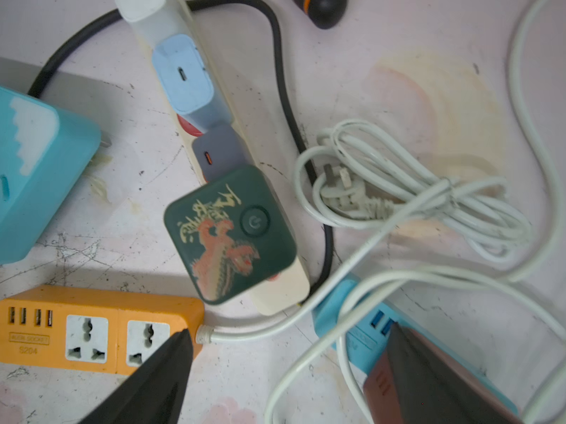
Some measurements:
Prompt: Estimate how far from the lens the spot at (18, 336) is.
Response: 195 mm

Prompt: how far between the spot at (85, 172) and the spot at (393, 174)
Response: 270 mm

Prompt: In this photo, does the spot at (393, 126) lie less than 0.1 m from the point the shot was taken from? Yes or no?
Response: No

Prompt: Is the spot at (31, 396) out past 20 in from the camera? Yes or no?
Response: No

